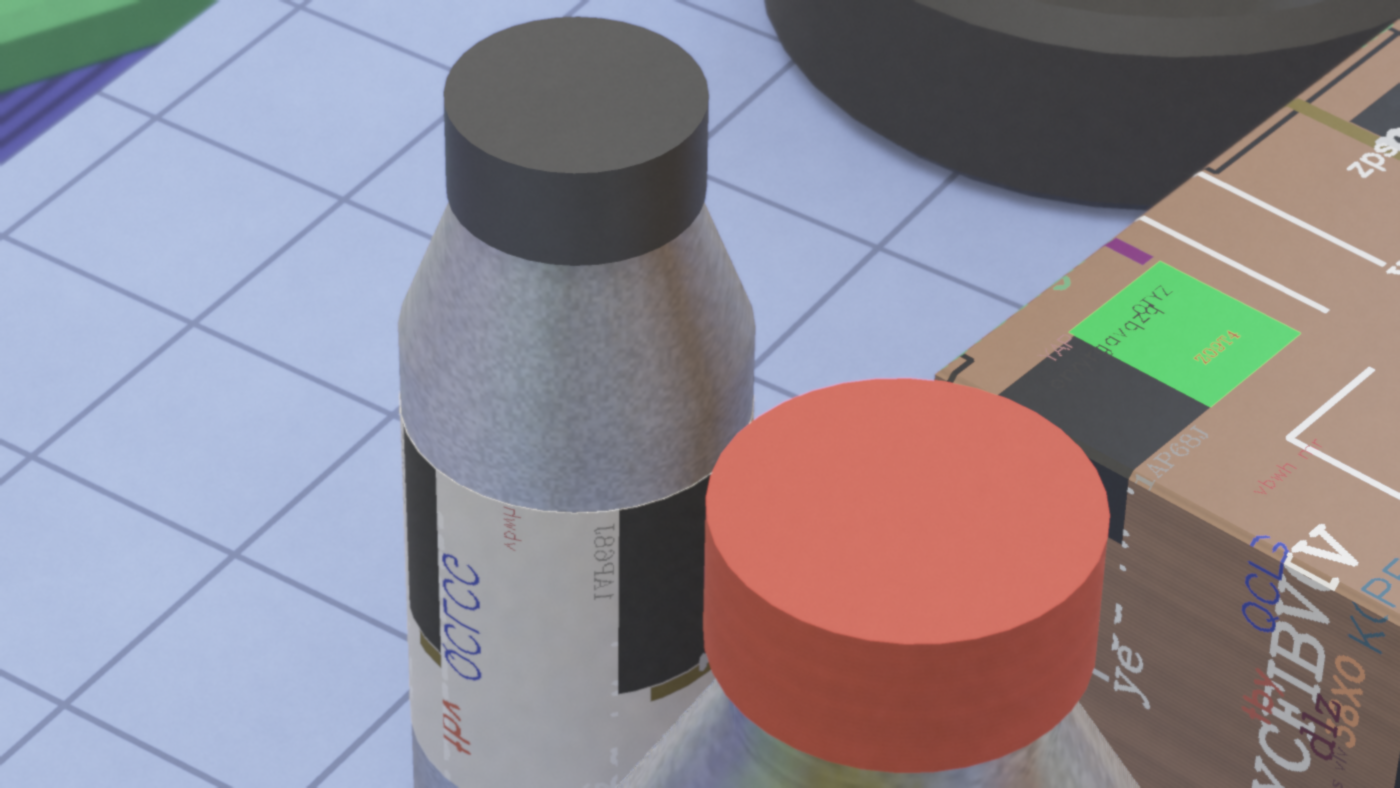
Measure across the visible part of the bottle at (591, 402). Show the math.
True size: about 4.2 cm
Opposite edges: (399, 402), (754, 402)
Apparent size = 754 - 399 = 355 px
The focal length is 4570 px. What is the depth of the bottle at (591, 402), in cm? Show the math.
Distance = focal length * true size / apparent size = 4570 * 4.2 / 355 = 54.1 cm
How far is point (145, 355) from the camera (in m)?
0.65
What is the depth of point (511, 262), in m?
0.52
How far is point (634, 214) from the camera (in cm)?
50.9
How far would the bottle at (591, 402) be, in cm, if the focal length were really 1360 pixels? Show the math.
Distance = focal length * true size / apparent size = 1360 * 4.2 / 355 = 16.1 cm
